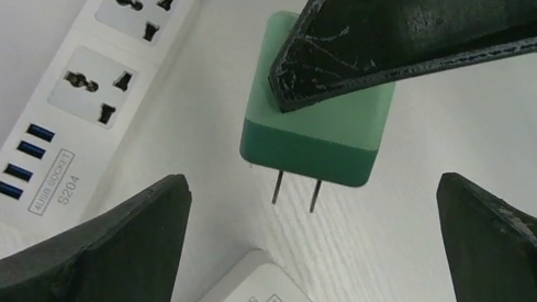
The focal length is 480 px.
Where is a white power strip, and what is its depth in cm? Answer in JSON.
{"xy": [38, 192], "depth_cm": 23.2}
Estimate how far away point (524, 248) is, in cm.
8.9
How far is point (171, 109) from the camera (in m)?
0.281
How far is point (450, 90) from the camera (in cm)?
33.3
